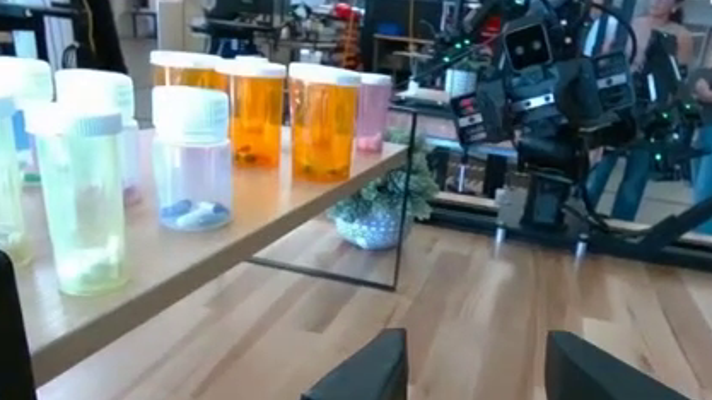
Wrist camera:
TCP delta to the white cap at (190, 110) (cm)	left 11.6; up 3.6; forward 14.6
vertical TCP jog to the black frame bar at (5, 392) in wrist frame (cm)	down 3.3
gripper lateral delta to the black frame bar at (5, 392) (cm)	left 13.2
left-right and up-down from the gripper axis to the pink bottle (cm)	left 6.1; up 3.7
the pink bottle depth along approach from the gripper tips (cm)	38.4
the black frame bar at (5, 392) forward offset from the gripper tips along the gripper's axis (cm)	3.6
